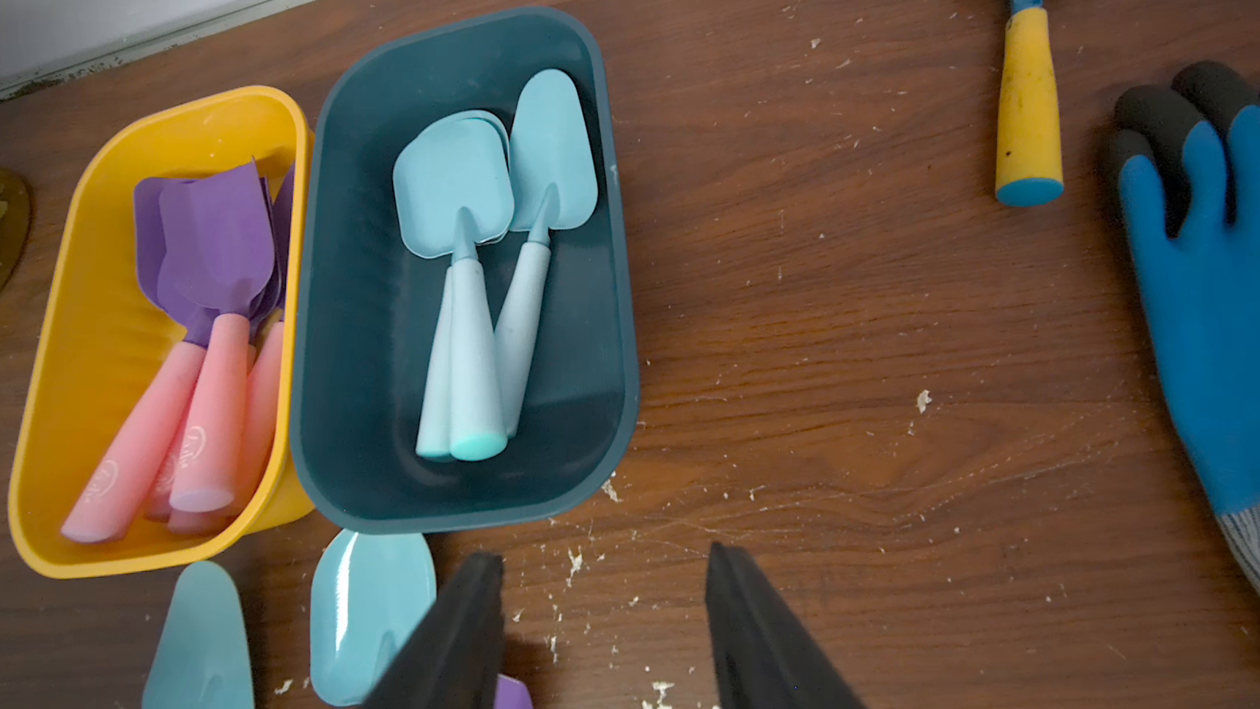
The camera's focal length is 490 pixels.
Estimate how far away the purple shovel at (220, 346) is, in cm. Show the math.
Real span ~ 20.1 cm
Edge pixels: (214, 176), (226, 505)
Span in pixels = sqrt((226 - 214)**2 + (505 - 176)**2) = 329 px
Depth = focal length * real span / span in pixels = 490 * 20.1 / 329 = 29.9 cm
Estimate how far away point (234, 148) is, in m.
0.328
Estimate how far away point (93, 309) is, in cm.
31.0
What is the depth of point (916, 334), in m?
0.254
